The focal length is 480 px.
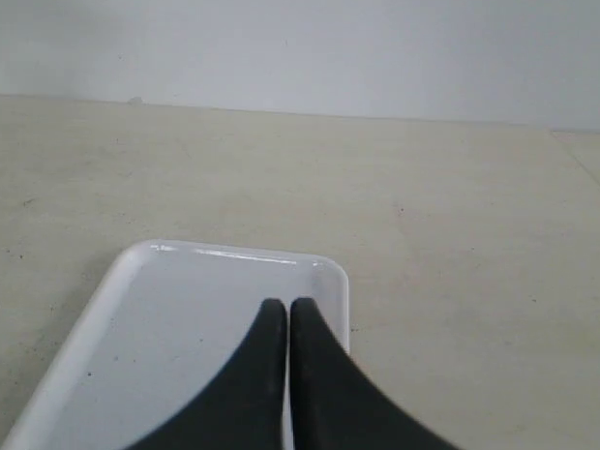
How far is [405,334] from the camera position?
1.201 ft

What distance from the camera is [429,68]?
2.028 feet

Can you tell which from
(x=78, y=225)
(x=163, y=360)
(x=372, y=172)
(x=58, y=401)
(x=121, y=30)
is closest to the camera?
(x=58, y=401)

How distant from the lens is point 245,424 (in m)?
0.067

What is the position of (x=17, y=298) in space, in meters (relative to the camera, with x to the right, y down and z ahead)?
(-0.218, 0.057, 0.373)

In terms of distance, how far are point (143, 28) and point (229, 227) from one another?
0.320 meters

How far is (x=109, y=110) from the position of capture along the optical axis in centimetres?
64.6

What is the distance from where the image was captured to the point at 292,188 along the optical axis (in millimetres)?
516

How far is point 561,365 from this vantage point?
1.154 ft

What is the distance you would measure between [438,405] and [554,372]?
94 mm

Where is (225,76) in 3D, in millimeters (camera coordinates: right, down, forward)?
(-102, -201, 639)

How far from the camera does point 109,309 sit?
1.201 feet

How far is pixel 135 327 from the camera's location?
35.5cm

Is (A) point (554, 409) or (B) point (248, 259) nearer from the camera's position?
(A) point (554, 409)

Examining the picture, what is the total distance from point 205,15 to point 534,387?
0.526m

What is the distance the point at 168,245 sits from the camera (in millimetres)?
422

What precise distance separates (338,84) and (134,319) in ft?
1.375

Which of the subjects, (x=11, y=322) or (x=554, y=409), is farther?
(x=11, y=322)

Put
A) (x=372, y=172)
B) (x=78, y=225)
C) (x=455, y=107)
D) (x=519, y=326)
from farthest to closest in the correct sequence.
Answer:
1. (x=455, y=107)
2. (x=372, y=172)
3. (x=78, y=225)
4. (x=519, y=326)

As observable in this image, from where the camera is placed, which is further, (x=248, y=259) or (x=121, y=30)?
(x=121, y=30)

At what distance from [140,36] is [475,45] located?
42.5 centimetres

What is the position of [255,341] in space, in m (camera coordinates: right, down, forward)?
(-0.009, 0.022, 0.093)

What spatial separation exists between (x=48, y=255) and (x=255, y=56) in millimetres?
357
